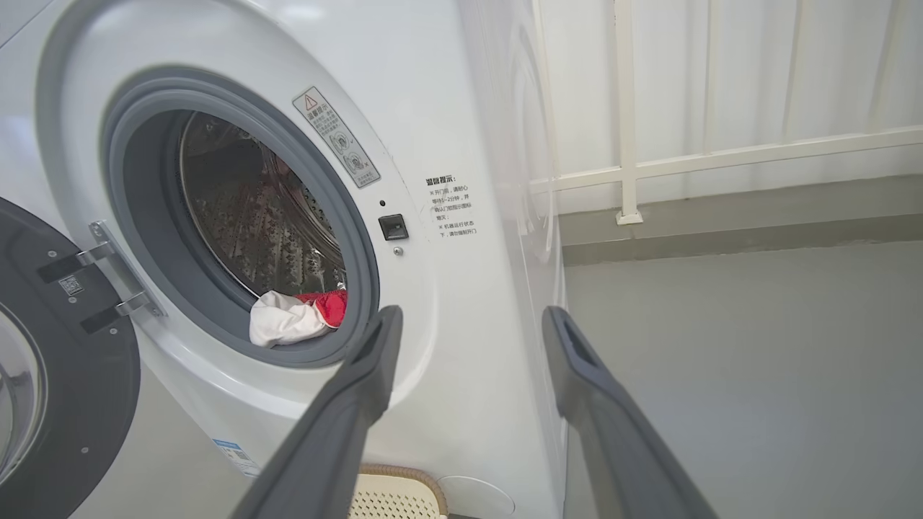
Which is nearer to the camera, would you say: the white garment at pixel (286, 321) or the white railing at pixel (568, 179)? The white garment
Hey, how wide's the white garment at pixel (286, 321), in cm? About 8.7cm
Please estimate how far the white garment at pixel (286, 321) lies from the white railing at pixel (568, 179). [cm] About 81.4cm
